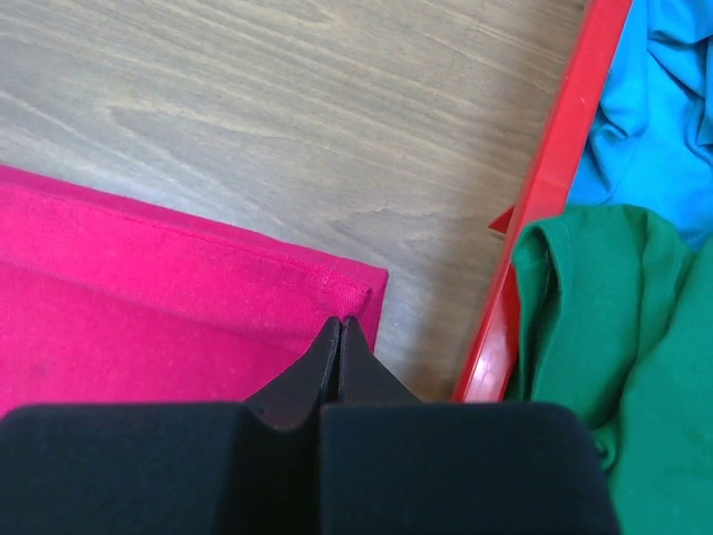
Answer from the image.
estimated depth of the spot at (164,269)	19.3 centimetres
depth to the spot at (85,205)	19.2 centimetres
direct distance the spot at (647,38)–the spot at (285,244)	21.3 centimetres
